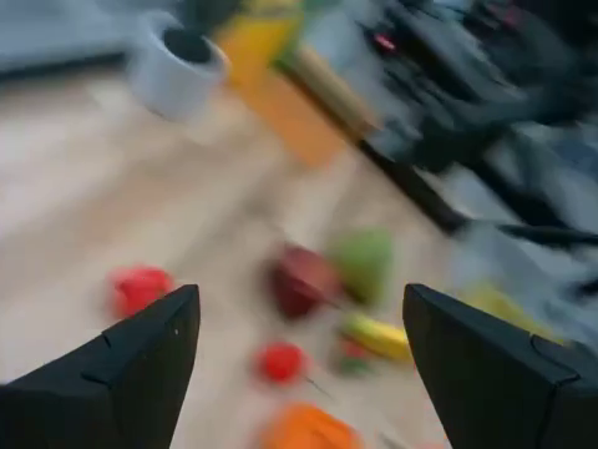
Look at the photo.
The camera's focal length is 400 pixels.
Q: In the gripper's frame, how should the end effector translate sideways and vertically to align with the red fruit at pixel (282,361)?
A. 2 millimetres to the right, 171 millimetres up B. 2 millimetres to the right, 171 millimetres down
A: B. 2 millimetres to the right, 171 millimetres down
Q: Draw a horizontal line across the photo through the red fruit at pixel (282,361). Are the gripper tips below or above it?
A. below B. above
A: B. above
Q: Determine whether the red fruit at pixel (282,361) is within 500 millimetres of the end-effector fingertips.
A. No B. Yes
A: B. Yes
